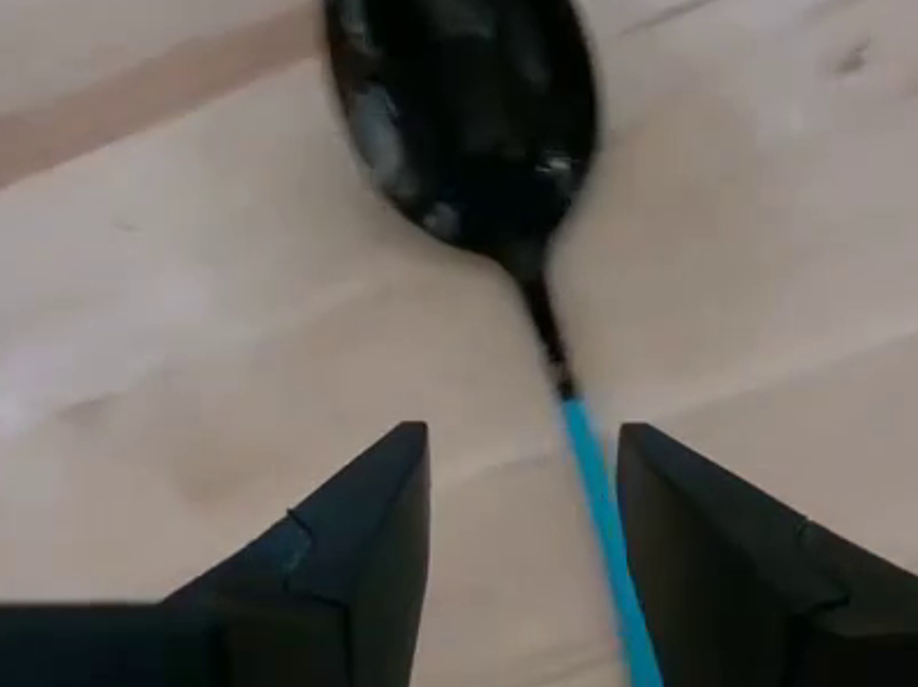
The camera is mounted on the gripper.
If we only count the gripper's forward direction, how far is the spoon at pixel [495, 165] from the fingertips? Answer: 14 mm
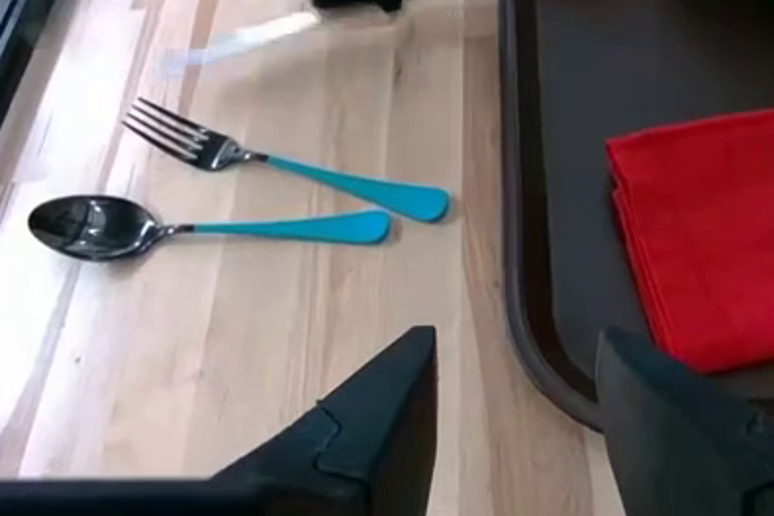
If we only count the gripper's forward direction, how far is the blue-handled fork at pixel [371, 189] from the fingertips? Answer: 241 mm
